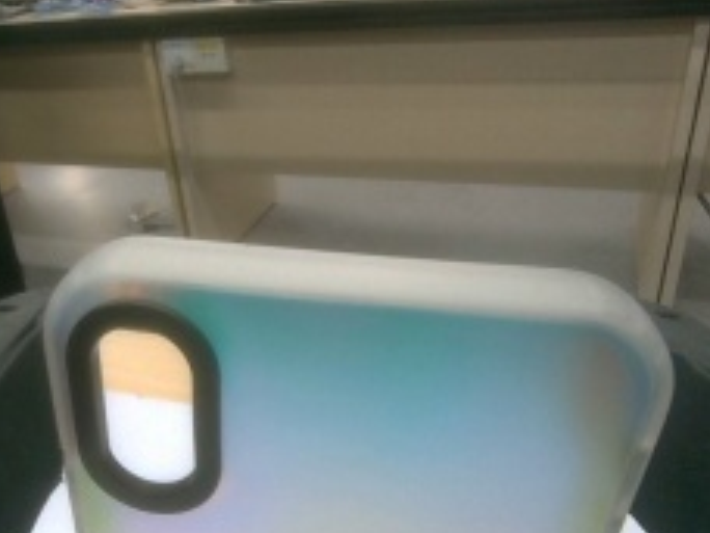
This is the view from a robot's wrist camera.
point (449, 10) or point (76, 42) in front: point (449, 10)
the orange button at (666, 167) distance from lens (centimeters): Not in this picture
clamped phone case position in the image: (365, 450)
